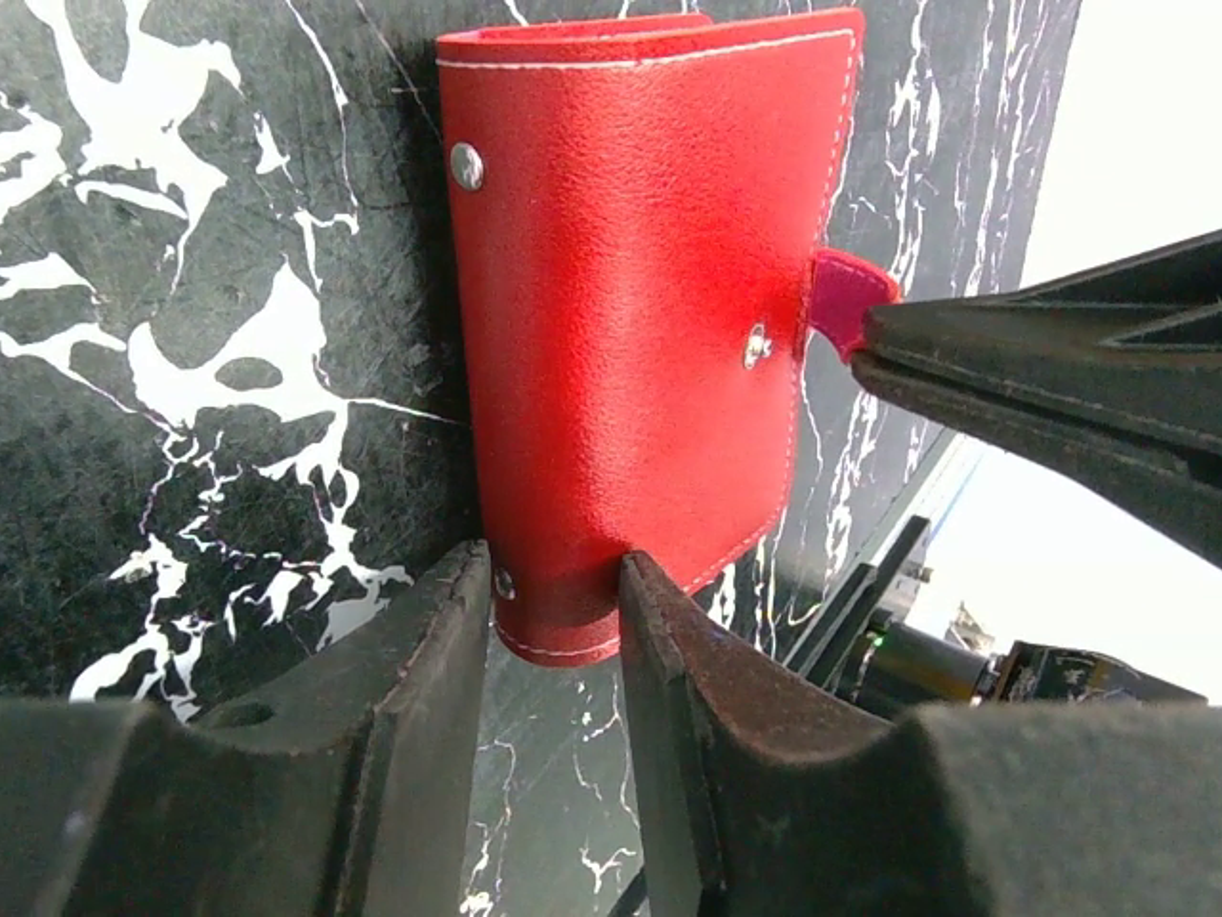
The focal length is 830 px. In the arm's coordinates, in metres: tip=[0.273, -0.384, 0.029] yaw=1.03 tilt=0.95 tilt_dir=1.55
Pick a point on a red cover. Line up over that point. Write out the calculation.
Red cover: at (652, 128)
Where the gripper would land: (548, 564)
Gap right in the picture ≈ 0.004 m
Gap up in the picture ≈ 0.073 m
Picture right, in the arm's axes = (cos(yaw), sin(yaw)) = (cos(1.03), sin(1.03)) = (0.515, 0.857)
Picture up, in the arm's axes = (-sin(yaw), cos(yaw)) = (-0.857, 0.515)
Move = gap right × picture right + gap up × picture up = 0.004 × (0.515, 0.857) + 0.073 × (-0.857, 0.515) = (-0.061, 0.041) m
Target = tip + move = (0.273, -0.384) + (-0.061, 0.041) = (0.212, -0.343) m
Distance to move = √((-0.061)² + 0.041²) = 0.073 m
Lined up already (within 0.02 m)? 0.073 ≥ 0.02, so no
